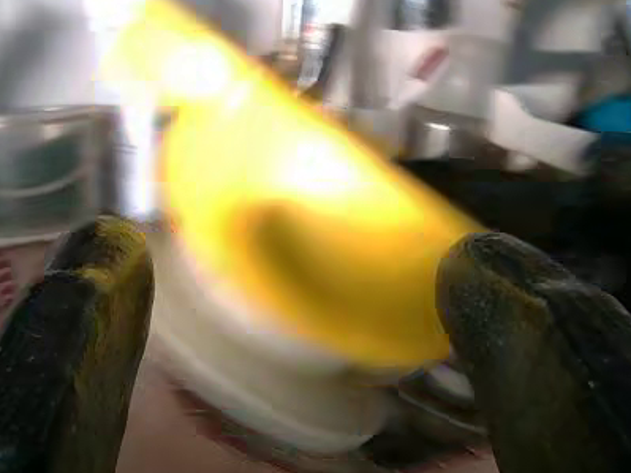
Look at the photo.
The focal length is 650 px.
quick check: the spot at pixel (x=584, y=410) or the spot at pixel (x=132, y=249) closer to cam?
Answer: It's the spot at pixel (x=584, y=410).
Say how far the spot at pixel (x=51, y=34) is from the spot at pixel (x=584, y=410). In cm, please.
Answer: My estimate is 53.6 cm.
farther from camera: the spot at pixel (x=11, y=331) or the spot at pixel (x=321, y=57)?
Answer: The spot at pixel (x=321, y=57) is further away.
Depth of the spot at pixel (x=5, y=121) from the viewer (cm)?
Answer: I'd estimate 41.8 cm.
